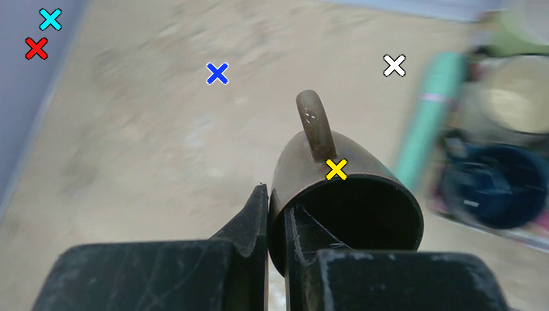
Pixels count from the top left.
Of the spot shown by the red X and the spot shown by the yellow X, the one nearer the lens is the spot shown by the yellow X.
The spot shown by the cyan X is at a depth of 571mm.
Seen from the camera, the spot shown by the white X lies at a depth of 414mm.
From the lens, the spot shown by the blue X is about 481mm away.
